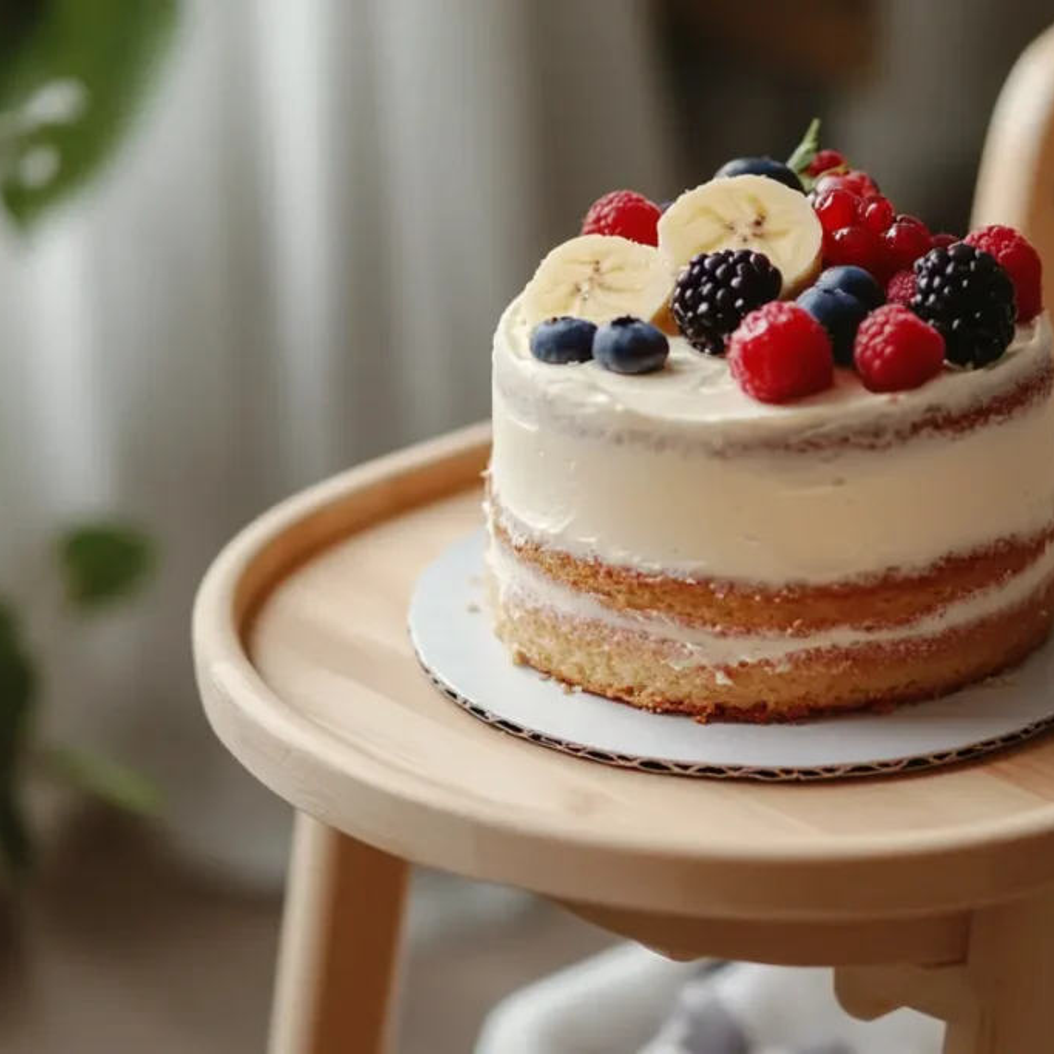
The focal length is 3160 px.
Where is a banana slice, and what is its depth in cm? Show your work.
Pixel: (746, 226)
Edge pixels: (664, 213), (821, 239)
Span in pixels = √((821 − 664)² + (239 − 213)²) = 159 px
True span ≈ 3.4 cm
Distance from the camera = focal length × true span ÷ span in pixels = 3160 × 3.4 ÷ 159 = 67.6 cm
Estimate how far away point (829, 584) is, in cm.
65.7
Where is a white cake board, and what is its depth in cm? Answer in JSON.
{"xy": [787, 747], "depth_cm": 65.0}
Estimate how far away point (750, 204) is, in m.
0.673
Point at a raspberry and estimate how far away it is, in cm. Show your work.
Pixel: (780, 354)
Edge pixels: (730, 337), (832, 372)
Span in pixels = √((832 − 730)² + (372 − 337)²) = 108 px
True span ≈ 2.2 cm
Distance from the camera = focal length × true span ÷ span in pixels = 3160 × 2.2 ÷ 108 = 64.4 cm
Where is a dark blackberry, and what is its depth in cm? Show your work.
Pixel: (966, 303)
Edge pixels: (940, 249), (994, 360)
Span in pixels = √((994 − 940)² + (360 − 249)²) = 123 px
True span ≈ 2.6 cm
Distance from the camera = focal length × true span ÷ span in pixels = 3160 × 2.6 ÷ 123 = 66.8 cm
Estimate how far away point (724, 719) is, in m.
0.666
